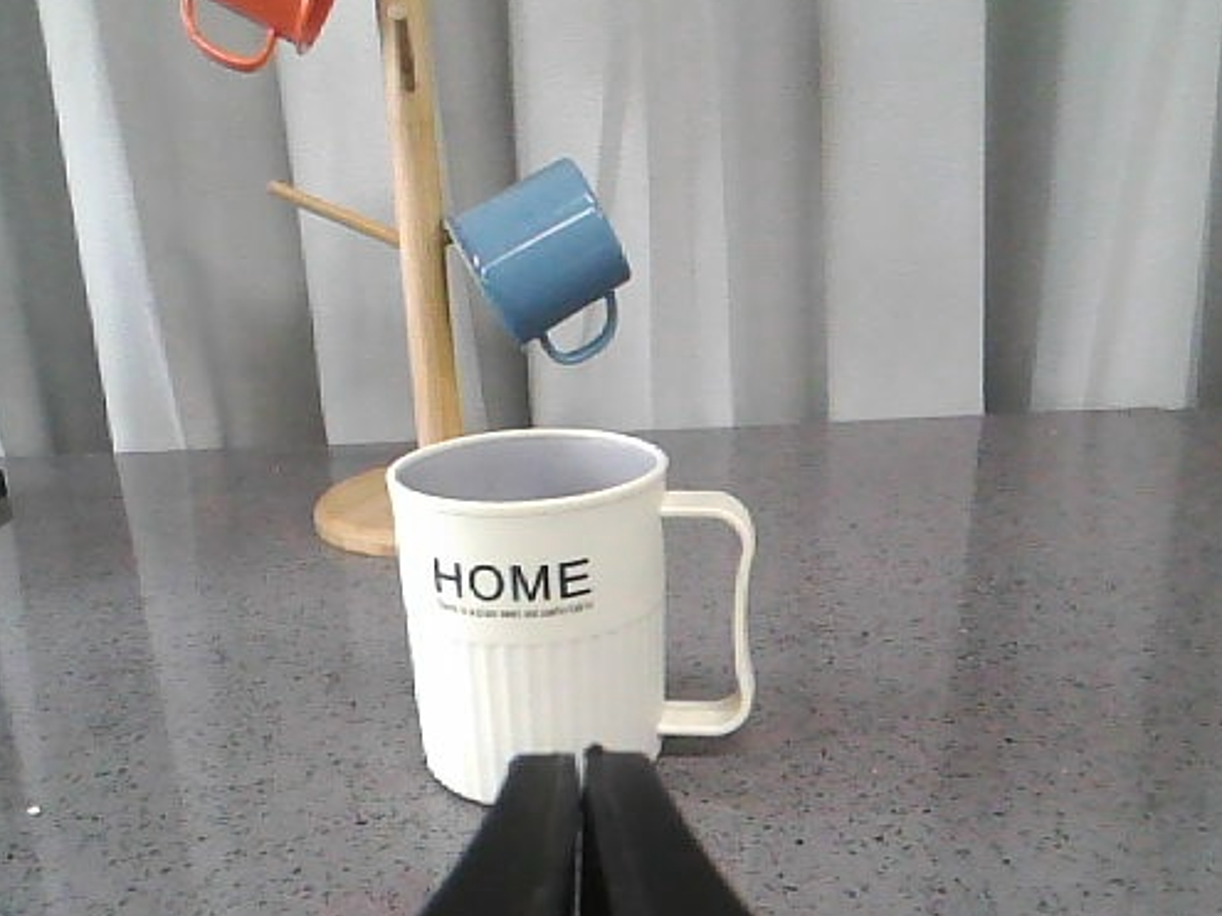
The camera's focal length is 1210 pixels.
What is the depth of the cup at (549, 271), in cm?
57.5
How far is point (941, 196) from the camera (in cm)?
70.0
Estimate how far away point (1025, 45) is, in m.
0.686
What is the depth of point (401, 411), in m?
0.772
